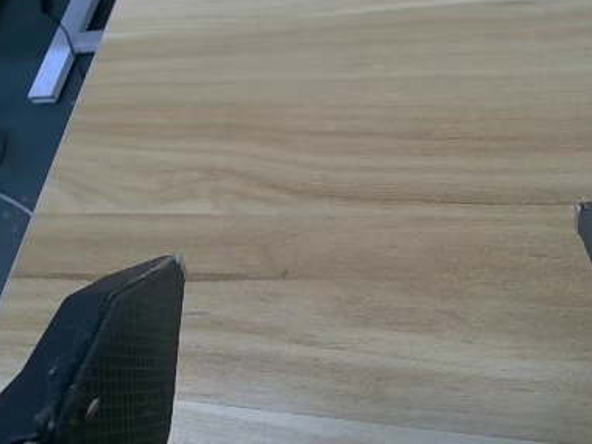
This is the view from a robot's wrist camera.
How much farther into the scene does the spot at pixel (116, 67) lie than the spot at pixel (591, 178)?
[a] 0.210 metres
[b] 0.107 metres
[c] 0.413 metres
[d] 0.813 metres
b

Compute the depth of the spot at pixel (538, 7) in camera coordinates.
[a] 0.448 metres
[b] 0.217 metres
b

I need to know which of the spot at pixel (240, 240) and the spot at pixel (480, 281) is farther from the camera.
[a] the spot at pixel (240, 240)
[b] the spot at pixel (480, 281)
a

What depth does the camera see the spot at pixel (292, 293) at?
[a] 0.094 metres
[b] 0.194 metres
b

